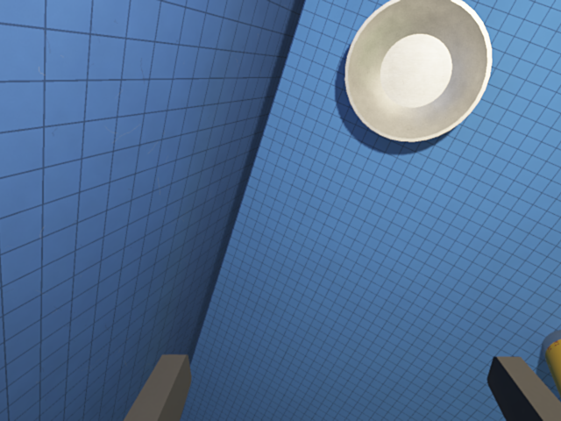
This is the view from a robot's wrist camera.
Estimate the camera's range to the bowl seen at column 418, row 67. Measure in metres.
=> 0.347 m
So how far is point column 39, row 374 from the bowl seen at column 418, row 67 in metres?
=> 0.519 m
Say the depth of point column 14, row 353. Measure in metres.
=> 0.349 m
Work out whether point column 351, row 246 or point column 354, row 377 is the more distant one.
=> point column 354, row 377
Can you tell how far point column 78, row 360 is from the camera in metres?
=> 0.458 m
